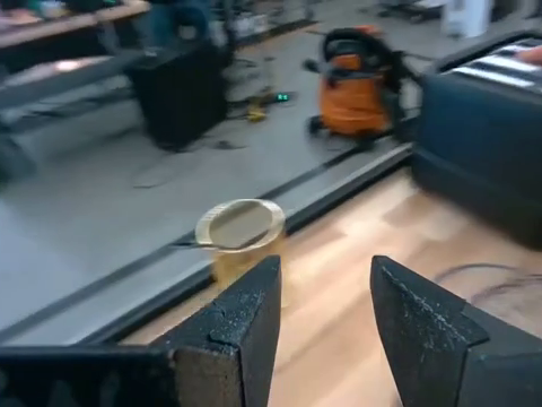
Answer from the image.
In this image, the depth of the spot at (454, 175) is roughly 45.6 cm.
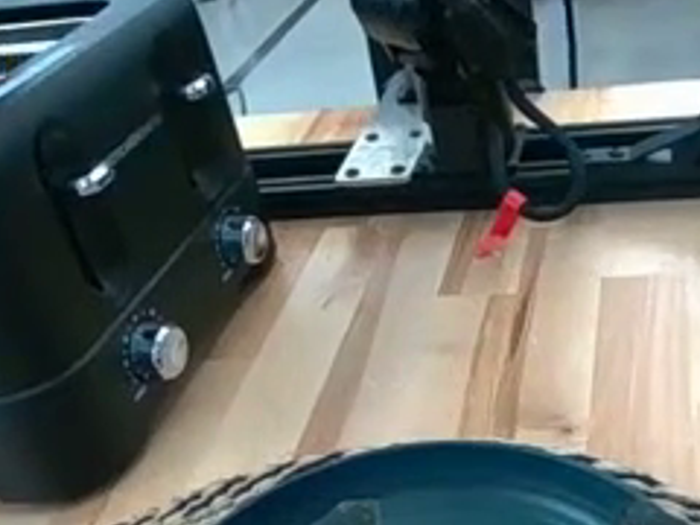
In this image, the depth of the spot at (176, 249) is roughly 48.1 cm.
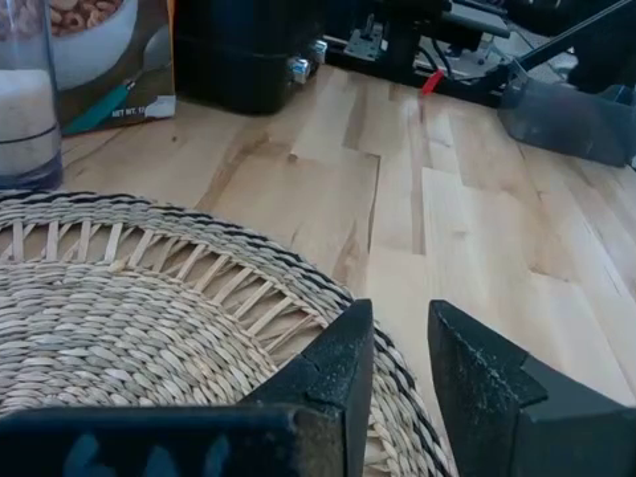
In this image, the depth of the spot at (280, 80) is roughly 47.1 cm.
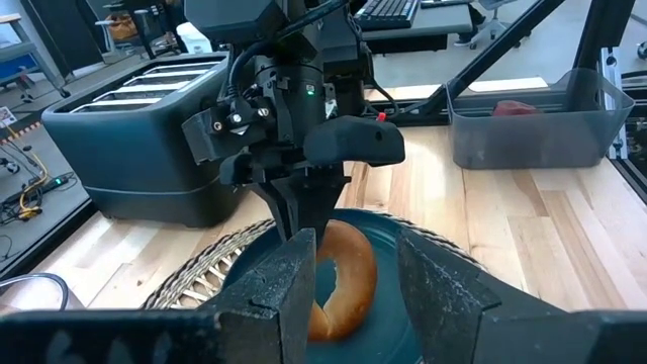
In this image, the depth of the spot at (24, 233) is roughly 194.3 cm.
